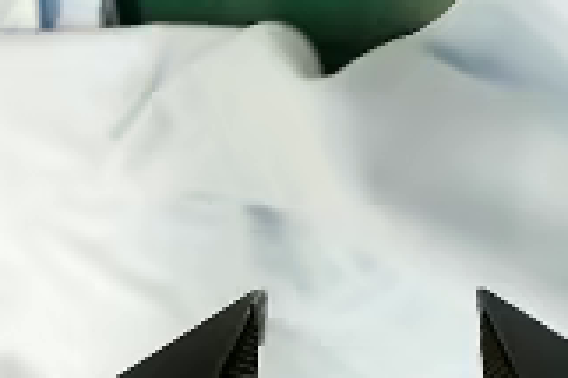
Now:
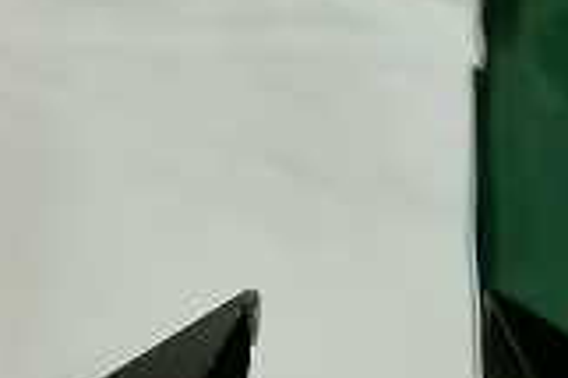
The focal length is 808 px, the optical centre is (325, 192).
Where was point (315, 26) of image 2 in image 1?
out of view
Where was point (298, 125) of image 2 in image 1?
out of view
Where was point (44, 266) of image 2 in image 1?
out of view
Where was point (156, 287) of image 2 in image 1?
out of view
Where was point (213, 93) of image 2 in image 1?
out of view
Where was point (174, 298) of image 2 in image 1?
out of view
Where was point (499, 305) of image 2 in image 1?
on the gripper
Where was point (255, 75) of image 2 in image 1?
out of view
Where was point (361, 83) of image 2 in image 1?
out of view
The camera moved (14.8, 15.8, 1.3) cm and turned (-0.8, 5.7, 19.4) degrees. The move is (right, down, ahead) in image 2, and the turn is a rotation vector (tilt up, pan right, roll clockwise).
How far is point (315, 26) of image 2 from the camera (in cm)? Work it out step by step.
Match in image 1: out of view, so can't triangulate
Depth by eye ≈ 29.1 cm
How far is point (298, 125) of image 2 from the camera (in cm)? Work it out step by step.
Match in image 1: out of view, so can't triangulate
Depth by eye ≈ 30.7 cm
